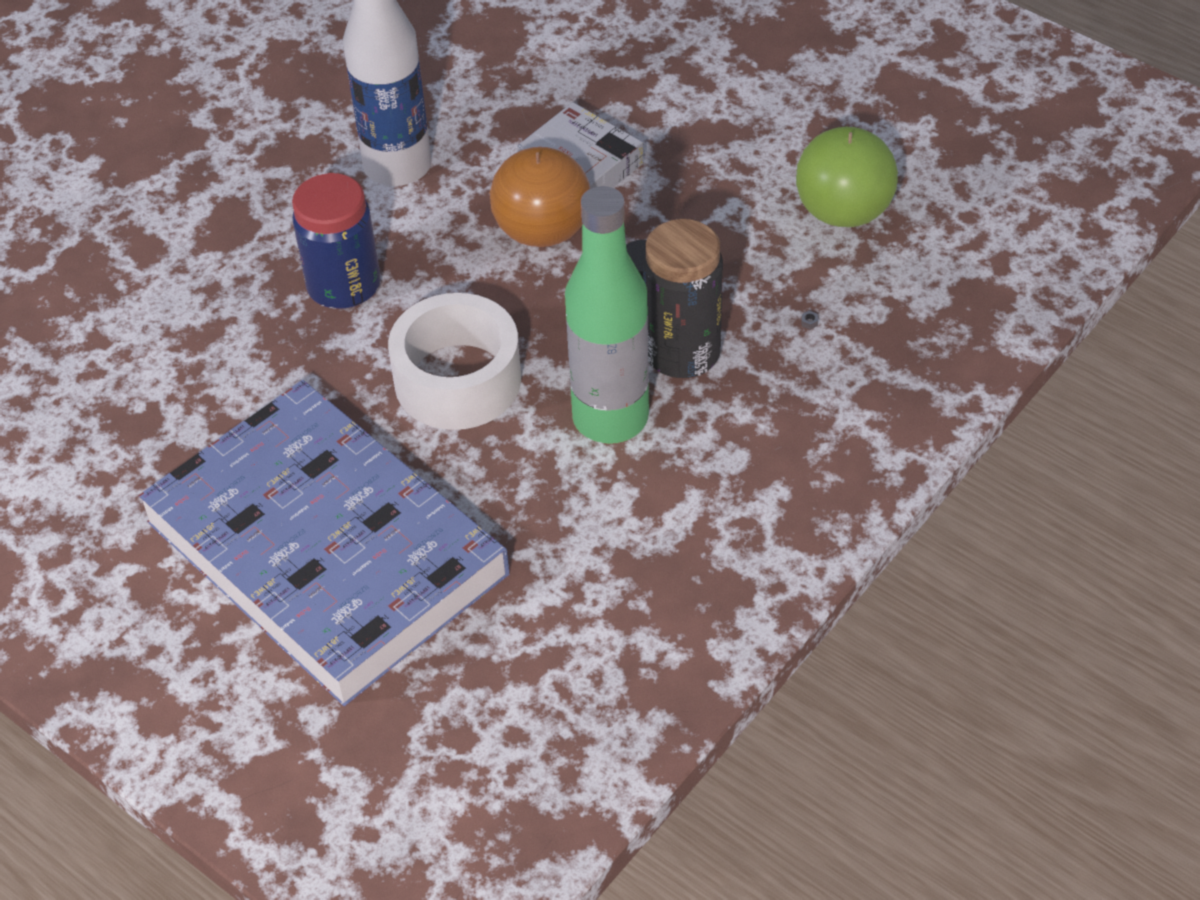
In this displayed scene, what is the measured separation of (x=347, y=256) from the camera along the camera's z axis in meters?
1.640

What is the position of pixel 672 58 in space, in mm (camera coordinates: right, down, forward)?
(66, -356, 1874)

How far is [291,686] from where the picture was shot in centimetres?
146.4

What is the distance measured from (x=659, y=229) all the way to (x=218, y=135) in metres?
0.479

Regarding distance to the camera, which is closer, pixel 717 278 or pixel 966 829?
pixel 717 278

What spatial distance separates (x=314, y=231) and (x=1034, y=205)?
0.606 meters

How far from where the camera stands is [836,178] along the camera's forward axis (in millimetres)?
1677

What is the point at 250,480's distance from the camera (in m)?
1.540

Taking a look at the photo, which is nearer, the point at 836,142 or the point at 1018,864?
the point at 836,142

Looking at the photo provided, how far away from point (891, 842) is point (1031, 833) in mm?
161

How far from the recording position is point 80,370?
165.8 cm

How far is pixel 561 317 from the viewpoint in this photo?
1.679 m

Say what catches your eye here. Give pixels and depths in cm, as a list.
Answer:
- box (590, 145): 176.7 cm

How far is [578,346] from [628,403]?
7.0 cm

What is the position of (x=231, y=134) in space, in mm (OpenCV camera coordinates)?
(-327, -280, 1828)

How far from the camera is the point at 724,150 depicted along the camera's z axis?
5.895ft

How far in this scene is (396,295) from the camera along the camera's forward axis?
5.576 feet

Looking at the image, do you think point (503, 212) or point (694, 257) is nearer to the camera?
point (694, 257)
